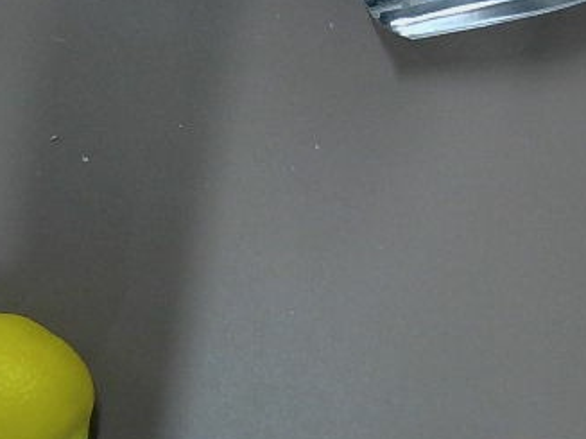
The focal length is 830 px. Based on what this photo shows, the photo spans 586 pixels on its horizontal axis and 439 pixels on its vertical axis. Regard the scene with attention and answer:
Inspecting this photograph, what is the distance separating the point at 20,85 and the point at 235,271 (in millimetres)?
146

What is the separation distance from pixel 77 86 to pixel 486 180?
21.6 centimetres

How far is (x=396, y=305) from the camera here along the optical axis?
1.422 ft

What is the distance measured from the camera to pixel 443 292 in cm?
43.2

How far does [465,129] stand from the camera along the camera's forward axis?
1.393 ft

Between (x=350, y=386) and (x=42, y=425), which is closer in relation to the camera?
(x=42, y=425)

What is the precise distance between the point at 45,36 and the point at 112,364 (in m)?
0.172

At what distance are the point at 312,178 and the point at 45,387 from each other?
16.1cm

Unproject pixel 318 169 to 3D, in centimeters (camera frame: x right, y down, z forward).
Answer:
(1.3, -2.6, 42.9)

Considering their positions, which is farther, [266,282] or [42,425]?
[266,282]

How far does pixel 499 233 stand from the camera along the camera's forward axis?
42.8cm

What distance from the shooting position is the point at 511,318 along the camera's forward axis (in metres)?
0.431

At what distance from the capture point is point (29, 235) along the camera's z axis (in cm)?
43.8

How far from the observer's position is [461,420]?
437 millimetres

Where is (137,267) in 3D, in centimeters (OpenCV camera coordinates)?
(-8.0, 2.5, 43.7)

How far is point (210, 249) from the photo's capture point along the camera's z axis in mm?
435

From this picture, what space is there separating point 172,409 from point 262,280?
3.22 inches

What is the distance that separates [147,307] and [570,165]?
0.762 feet

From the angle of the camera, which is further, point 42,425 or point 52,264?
point 52,264

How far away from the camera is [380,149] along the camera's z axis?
427mm

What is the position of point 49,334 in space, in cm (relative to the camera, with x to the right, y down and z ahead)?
(-11.7, 5.5, 41.4)
